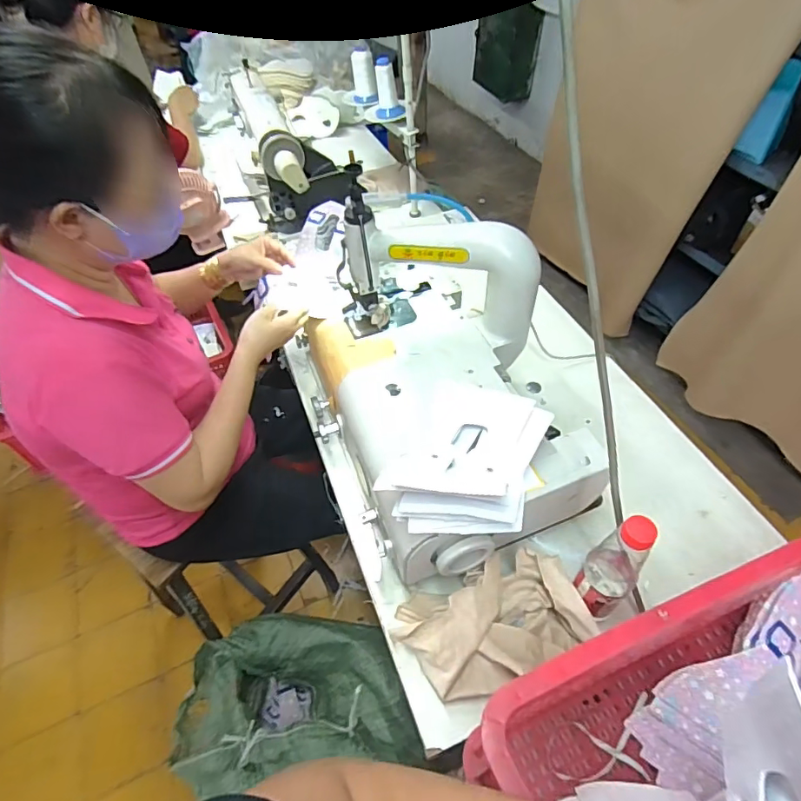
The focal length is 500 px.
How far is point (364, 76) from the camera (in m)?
1.19
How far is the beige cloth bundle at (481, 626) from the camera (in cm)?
59.1
